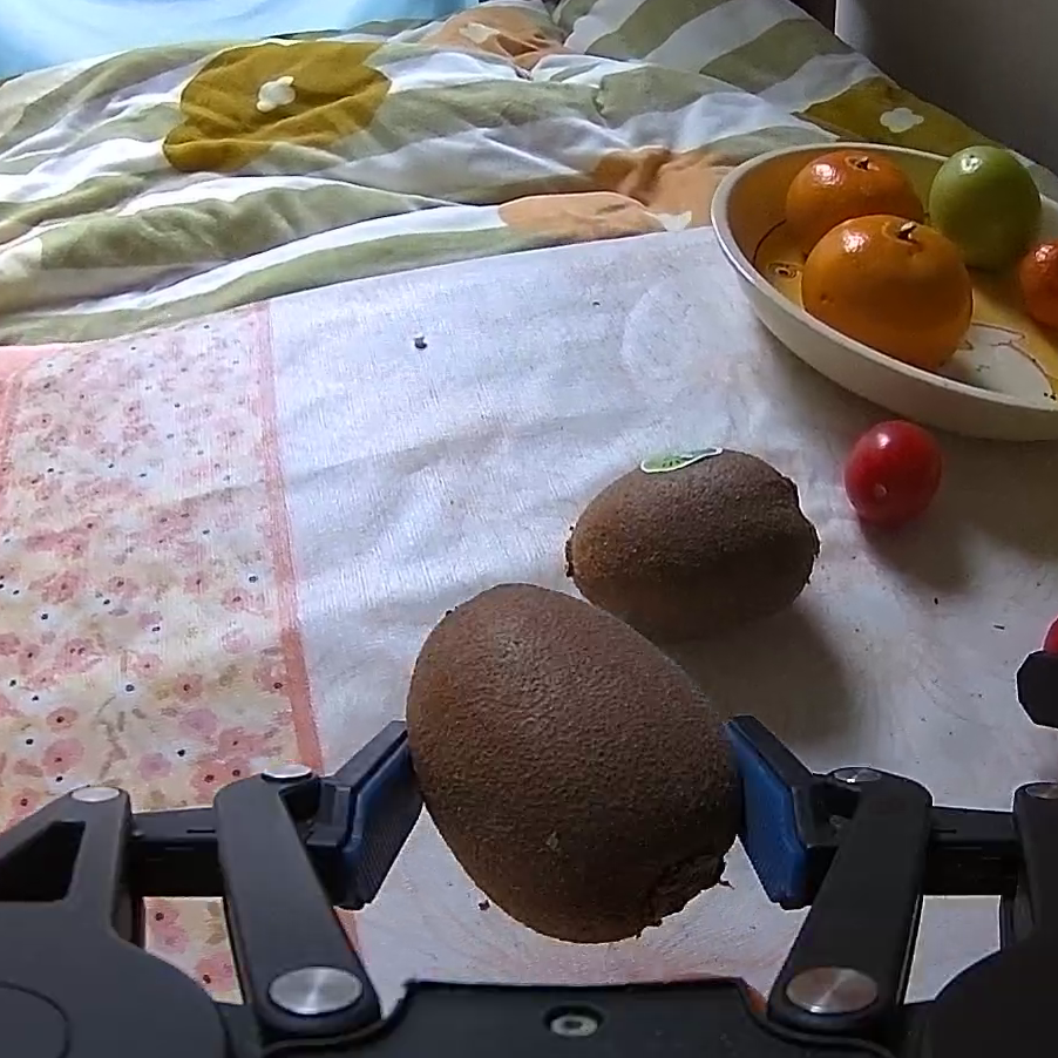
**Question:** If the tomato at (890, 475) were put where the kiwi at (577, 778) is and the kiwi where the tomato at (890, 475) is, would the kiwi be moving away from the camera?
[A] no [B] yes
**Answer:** [B]

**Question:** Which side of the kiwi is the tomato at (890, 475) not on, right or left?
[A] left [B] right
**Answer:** [A]

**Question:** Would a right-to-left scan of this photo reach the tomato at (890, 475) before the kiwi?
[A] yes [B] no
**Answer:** [A]

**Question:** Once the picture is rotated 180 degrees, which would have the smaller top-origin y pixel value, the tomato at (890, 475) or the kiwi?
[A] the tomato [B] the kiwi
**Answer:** [B]

